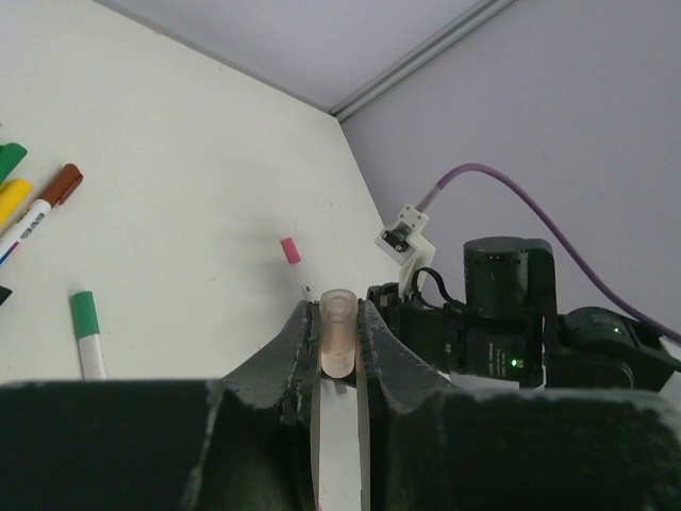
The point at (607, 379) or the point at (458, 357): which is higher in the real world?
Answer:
The point at (607, 379)
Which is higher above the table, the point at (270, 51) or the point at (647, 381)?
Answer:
The point at (647, 381)
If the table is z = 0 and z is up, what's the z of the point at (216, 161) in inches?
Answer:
0.0 inches
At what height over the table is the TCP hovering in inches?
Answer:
7.9 inches
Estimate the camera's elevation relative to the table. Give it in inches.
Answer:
11.0 inches
